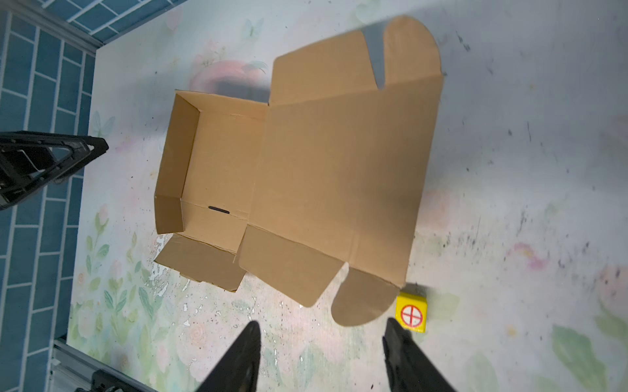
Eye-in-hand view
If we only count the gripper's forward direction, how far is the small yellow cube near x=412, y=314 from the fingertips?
3.7 inches

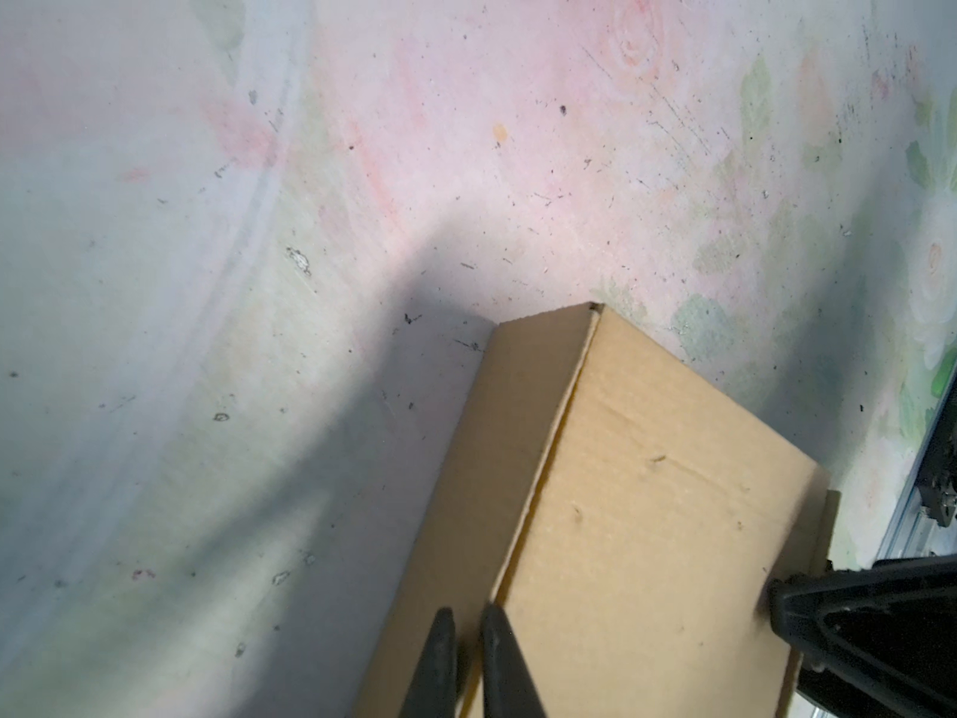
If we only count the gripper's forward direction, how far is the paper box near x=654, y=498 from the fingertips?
1.2 inches

